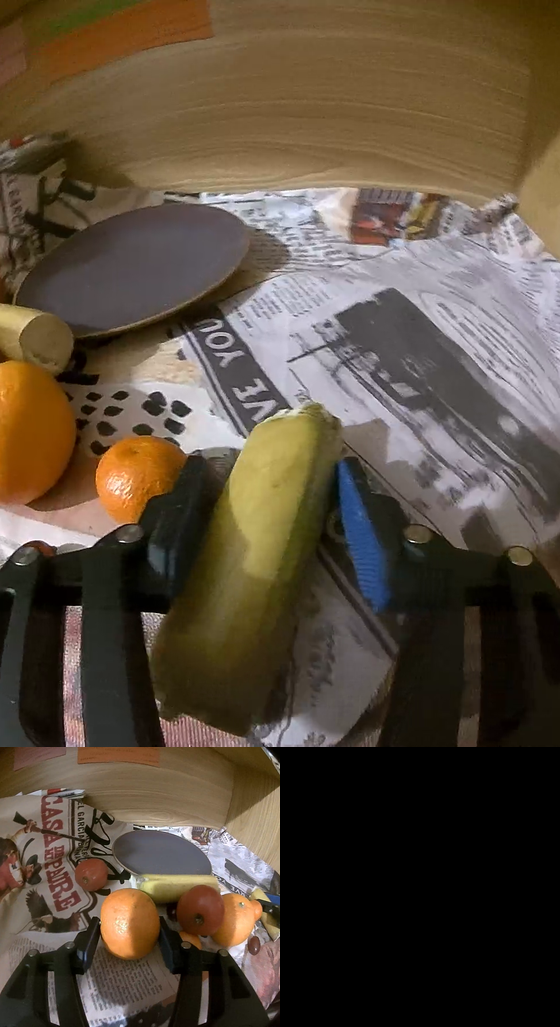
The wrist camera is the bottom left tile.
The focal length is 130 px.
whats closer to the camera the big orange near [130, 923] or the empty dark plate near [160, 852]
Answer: the big orange
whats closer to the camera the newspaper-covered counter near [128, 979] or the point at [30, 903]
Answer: the newspaper-covered counter near [128, 979]
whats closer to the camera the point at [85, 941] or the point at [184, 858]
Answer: the point at [85, 941]
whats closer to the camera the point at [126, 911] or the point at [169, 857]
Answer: the point at [126, 911]
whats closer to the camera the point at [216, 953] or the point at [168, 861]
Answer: the point at [216, 953]
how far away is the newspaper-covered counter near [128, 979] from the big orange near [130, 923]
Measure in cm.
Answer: 5.9 centimeters
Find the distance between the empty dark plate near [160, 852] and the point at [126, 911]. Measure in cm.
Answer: 20.0 centimeters
